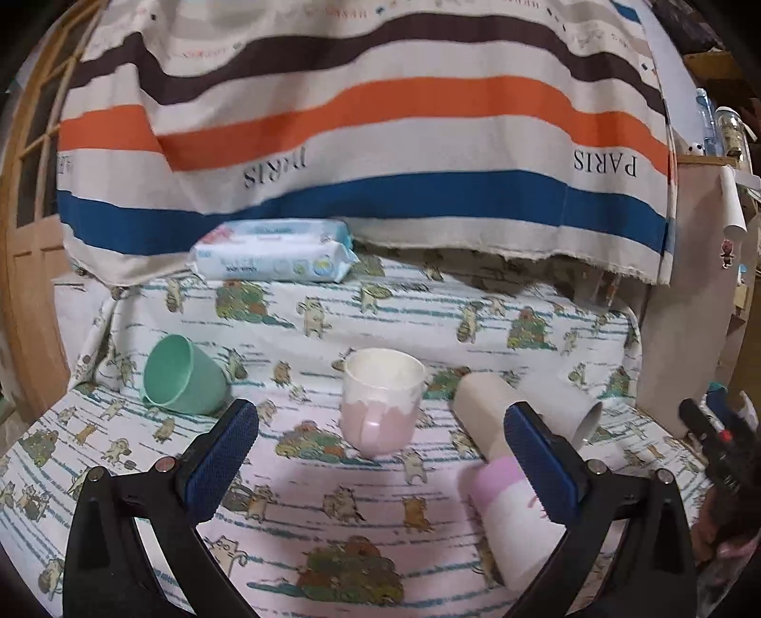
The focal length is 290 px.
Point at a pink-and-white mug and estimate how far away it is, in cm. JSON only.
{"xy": [376, 408], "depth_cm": 25.0}
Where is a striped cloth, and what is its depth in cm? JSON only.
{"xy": [508, 127], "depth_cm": 28.2}
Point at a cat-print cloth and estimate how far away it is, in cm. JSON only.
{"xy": [315, 528], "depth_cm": 19.0}
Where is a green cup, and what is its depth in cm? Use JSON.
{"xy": [170, 372], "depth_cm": 30.2}
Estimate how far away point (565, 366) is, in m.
0.417
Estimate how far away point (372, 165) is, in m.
0.350
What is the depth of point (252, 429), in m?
0.103
